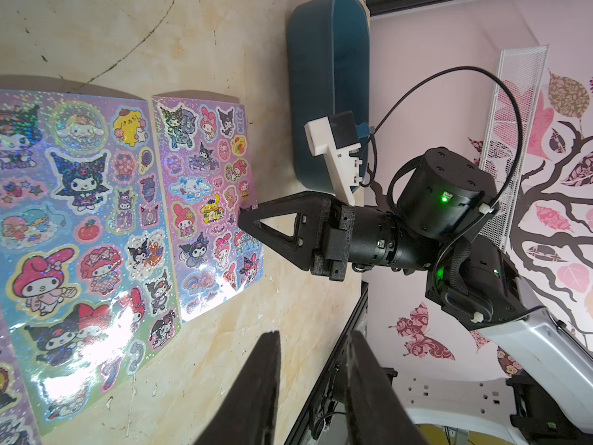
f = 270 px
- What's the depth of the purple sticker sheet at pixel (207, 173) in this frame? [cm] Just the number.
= 22.4
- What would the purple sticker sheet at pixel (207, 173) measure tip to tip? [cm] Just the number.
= 17.2
